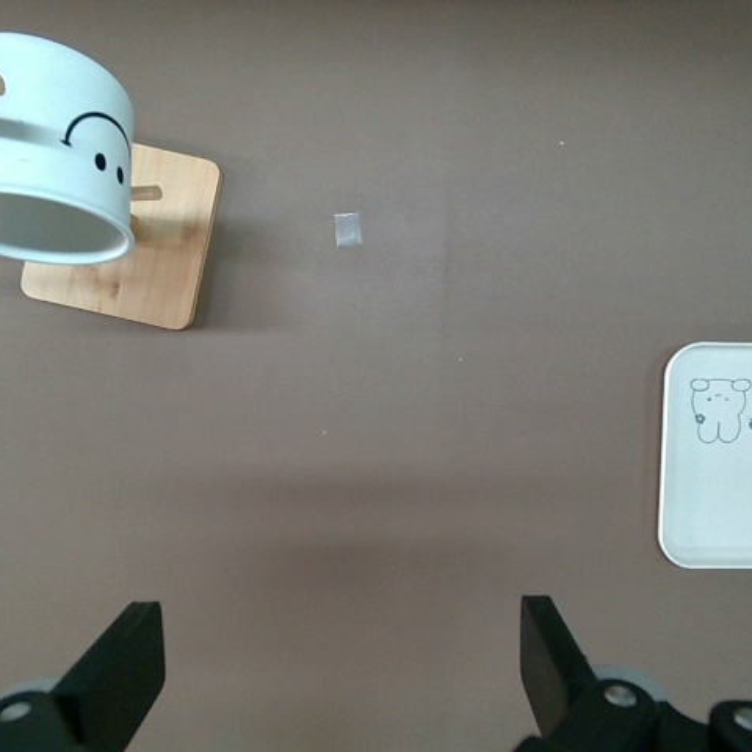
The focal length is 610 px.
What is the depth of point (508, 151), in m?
0.57
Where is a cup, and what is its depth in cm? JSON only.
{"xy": [28, 163], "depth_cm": 28.1}
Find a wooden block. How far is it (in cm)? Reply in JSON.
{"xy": [151, 285], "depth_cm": 56.4}
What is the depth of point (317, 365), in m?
0.58
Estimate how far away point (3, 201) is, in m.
0.32
